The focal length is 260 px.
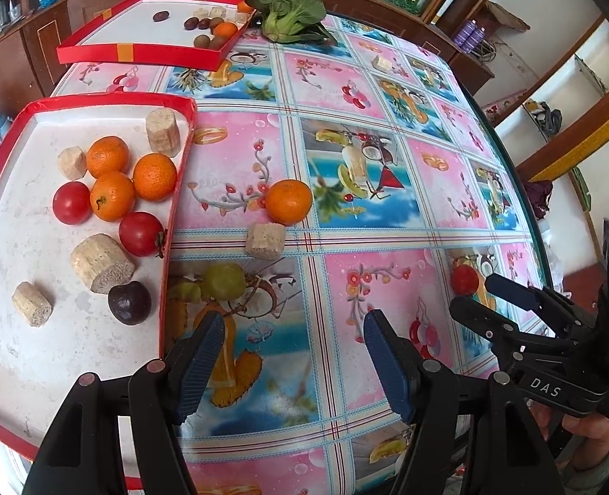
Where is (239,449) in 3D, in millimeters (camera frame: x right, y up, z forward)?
(-43, -139, 134)

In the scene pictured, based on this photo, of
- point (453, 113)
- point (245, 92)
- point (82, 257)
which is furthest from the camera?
point (453, 113)

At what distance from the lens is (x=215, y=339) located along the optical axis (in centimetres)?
10.1

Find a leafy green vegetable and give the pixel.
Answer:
[289,11]

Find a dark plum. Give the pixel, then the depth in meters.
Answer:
[129, 302], 0.125 meters

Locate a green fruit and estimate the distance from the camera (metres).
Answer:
[224,281], 0.154 metres

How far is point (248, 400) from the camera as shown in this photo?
15.0 centimetres

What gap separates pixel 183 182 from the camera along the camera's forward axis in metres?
0.188

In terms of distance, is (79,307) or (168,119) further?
(168,119)

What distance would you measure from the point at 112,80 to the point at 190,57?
0.330ft

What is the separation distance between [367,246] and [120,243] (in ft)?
0.649

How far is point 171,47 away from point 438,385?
0.357 m

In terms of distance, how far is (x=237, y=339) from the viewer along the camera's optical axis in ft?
0.537

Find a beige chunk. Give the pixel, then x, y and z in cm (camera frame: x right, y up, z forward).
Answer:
(265, 239), at (-2.6, 0.5, 17.0)

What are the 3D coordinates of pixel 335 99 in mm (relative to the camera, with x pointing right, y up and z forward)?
(40, 182, 281)

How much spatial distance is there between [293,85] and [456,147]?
0.274 m

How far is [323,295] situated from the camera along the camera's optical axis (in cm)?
19.4

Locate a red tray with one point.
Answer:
(179, 172)

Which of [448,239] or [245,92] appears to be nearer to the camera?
[245,92]

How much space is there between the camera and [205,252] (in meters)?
0.176

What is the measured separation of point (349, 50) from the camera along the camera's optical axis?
0.358 m

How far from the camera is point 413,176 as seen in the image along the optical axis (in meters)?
0.276
